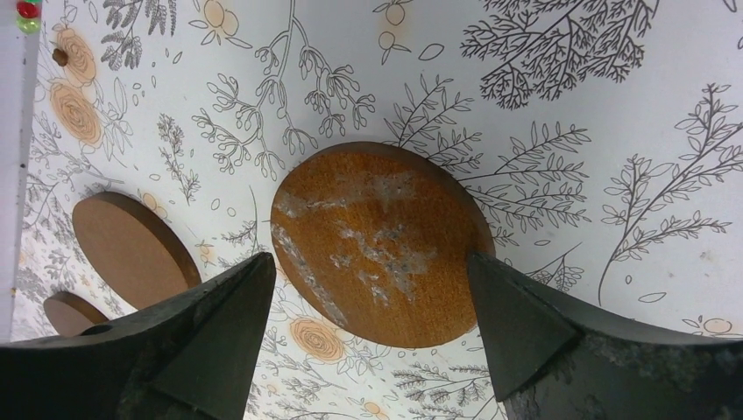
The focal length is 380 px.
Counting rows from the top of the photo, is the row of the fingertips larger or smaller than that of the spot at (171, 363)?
Smaller.
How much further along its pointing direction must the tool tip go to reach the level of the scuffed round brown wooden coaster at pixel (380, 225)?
About 1.9 centimetres.
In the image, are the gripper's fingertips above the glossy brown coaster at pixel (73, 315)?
Yes.
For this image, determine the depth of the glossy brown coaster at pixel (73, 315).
About 37.1 centimetres.
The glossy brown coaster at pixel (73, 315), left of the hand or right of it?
Left.
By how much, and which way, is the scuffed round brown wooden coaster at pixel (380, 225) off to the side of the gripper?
Right by 0.3 centimetres.
